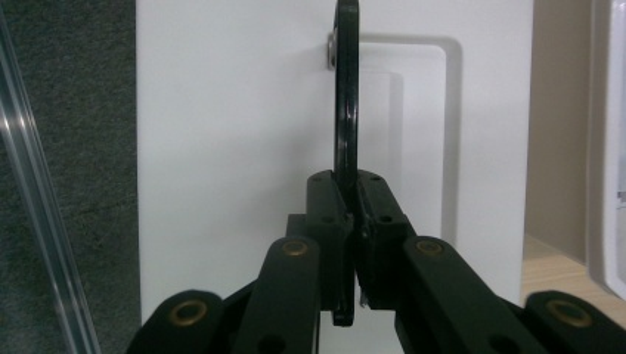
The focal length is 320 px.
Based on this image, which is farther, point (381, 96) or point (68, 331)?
point (68, 331)

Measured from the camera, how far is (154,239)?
0.188m

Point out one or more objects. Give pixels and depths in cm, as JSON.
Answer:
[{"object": "white lid", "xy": [238, 124], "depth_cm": 18.3}]

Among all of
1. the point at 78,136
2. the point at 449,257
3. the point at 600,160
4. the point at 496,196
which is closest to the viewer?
the point at 449,257

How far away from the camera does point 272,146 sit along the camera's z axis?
0.186 m

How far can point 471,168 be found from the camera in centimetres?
19.7

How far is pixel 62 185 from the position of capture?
0.864 meters

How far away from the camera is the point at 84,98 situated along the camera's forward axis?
2.770 ft

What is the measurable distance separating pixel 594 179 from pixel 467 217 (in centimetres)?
6.7

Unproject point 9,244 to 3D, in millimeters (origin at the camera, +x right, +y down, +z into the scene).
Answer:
(-833, 183, 873)

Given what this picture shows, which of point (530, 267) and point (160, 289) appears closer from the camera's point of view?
point (160, 289)

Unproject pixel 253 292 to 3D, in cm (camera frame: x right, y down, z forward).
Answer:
(-1.1, 2.1, 5.8)

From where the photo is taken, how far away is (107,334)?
953 mm

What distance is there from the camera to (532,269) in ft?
1.036

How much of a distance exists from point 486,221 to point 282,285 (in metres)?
0.183

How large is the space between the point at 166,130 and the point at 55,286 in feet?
3.351

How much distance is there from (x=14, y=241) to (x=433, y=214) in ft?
3.712

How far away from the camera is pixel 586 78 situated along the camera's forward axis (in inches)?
7.19
